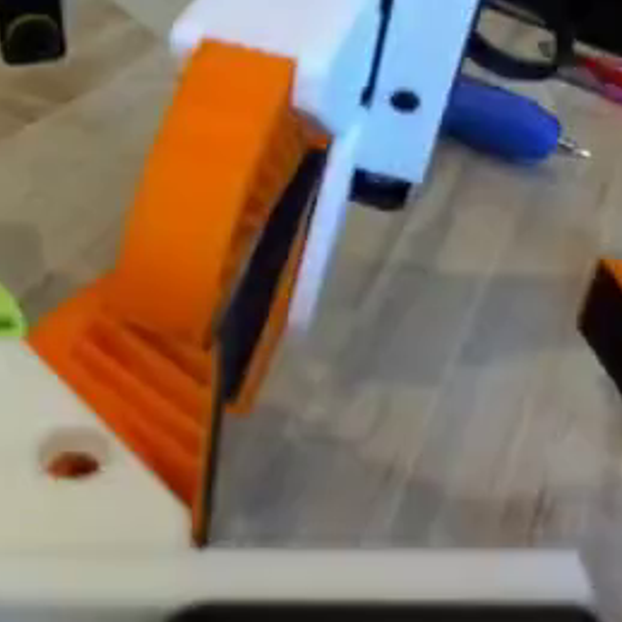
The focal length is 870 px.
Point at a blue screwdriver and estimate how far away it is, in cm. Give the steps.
Location: (498, 121)
Edges: (508, 159), (530, 98)
Size in the image = sqrt((530 - 508)^2 + (159 - 98)^2) = 65 px
Real size ≈ 4.4 cm
Depth = focal length * real size / size in the image = 870 * 4.4 / 65 = 58.9 cm
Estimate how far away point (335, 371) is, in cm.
41.6
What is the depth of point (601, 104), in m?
0.762
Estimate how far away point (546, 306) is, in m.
0.496
